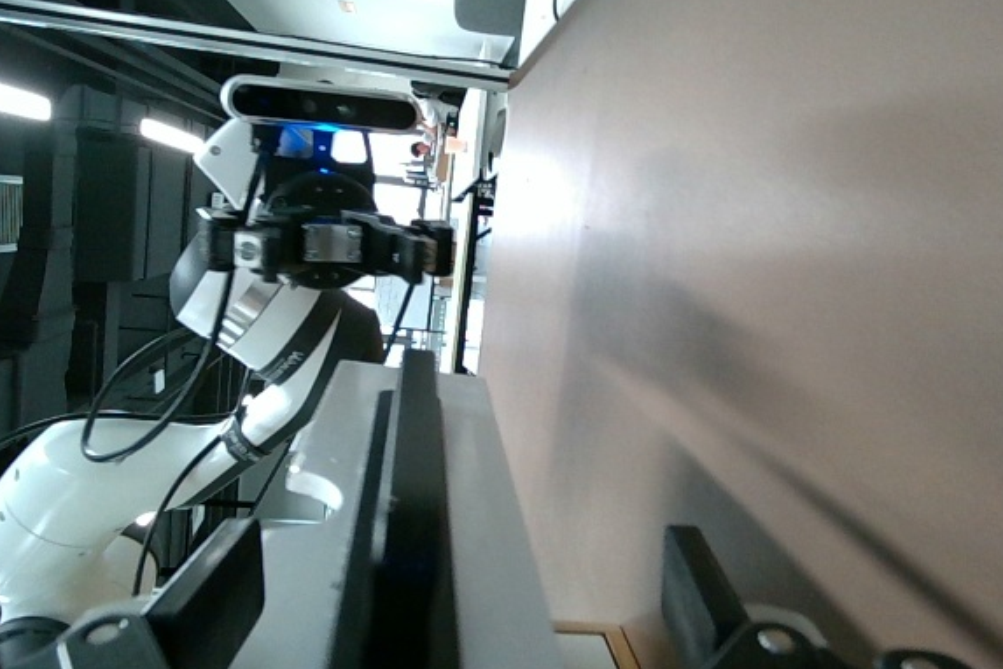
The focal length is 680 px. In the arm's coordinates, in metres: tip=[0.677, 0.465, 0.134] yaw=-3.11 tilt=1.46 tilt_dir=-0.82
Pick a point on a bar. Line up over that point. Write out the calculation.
Bar: at (415, 542)
Where the gripper would land: (467, 536)
Offset right in the picture: about 0.012 m, ignoring height (the point only appears left of the landing spot because of the viewpoint)
Offset up in the picture: about -0.006 m
Picture right, in the arm's axes = (cos(yaw), sin(yaw)) = (cos(-3.11), sin(-3.11)) = (-1.000, -0.032)
Picture up, in the arm's axes = (-sin(yaw), cos(yaw)) = (0.032, -1.000)
Move = offset right * picture right + offset up * picture up = 0.012 * (-1.000, -0.032) + (-0.006) * (0.032, -1.000) = (-0.012, 0.006) m
Target = tip + move = (0.677, 0.465) + (-0.012, 0.006) = (0.665, 0.471) m
Length of the move = sqrt((-0.012)^2 + 0.006^2) = 0.013 m
Lined up before the move (within 0.02 m)? 0.013 < 0.02, so yes
